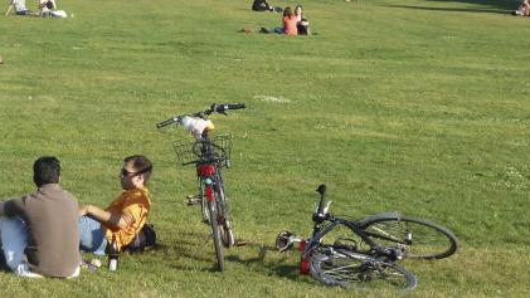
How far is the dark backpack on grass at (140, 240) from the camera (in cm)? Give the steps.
Edge pixels: (152, 224), (130, 252)
True span: about 38.6 cm
Span in the image = sqrt((152 - 130)^2 + (252 - 224)^2) = 36 px
Focal length: about 970 px
Distance from the camera = focal length * true span / span in the image = 970 * 38.6 / 36 = 1040.1 cm
